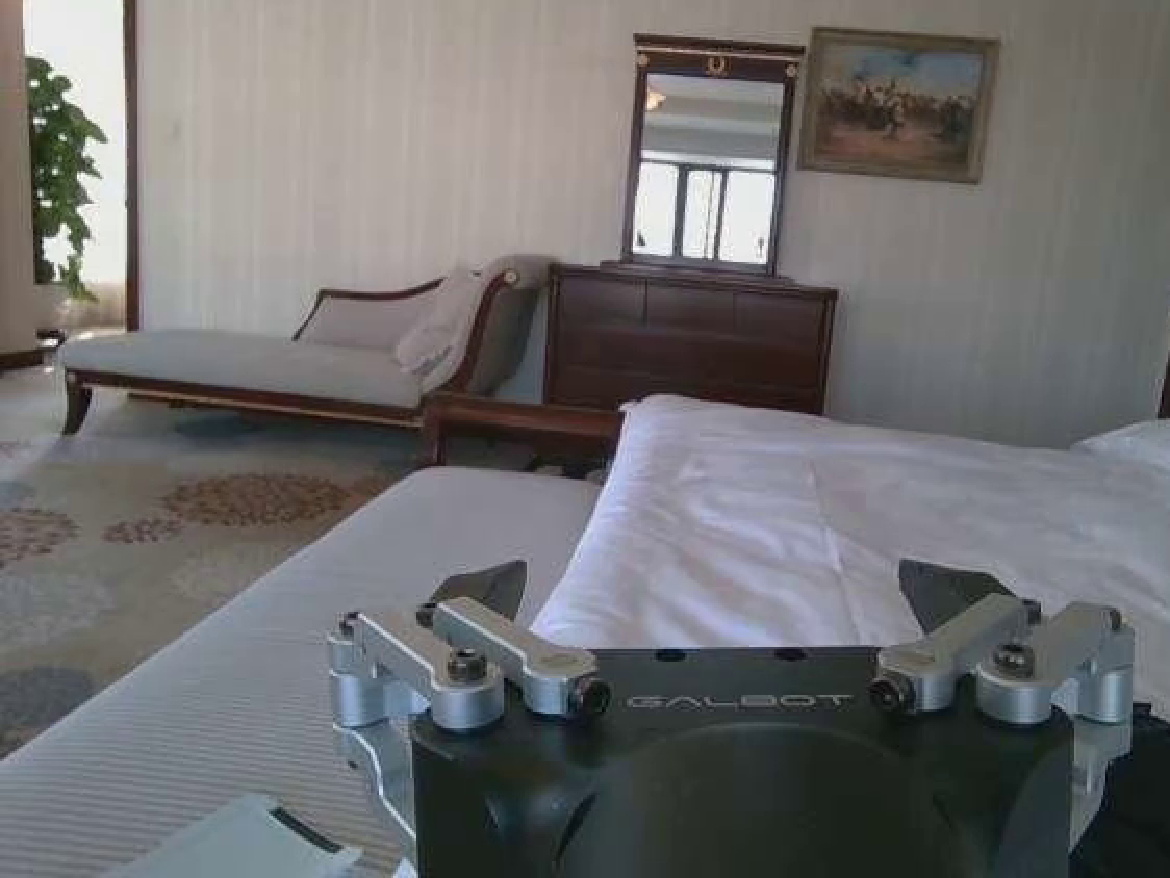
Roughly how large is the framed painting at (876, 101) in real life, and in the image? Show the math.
True span: about 78.9 cm
Edge pixels: (806, 96), (986, 111)
Apparent span = sqrt((986 - 806)^2 + (111 - 96)^2) = 181 px
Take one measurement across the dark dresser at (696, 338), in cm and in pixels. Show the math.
True span: about 114.2 cm
Edge pixels: (549, 334), (830, 342)
Apparent span = sqrt((830 - 549)^2 + (342 - 334)^2) = 281 px
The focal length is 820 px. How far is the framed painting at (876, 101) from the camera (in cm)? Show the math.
Depth = focal length * true span / apparent span = 820 * 78.9 / 181 = 357.4 cm
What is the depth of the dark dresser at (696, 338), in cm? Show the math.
Depth = focal length * true span / apparent span = 820 * 114.2 / 281 = 333.3 cm
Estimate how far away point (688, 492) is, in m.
1.23
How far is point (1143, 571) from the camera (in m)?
1.02
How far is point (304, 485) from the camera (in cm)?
298.9
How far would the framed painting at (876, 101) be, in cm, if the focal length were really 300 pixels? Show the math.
Depth = focal length * true span / apparent span = 300 * 78.9 / 181 = 130.8 cm
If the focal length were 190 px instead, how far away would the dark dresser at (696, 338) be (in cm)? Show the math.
Depth = focal length * true span / apparent span = 190 * 114.2 / 281 = 77.2 cm
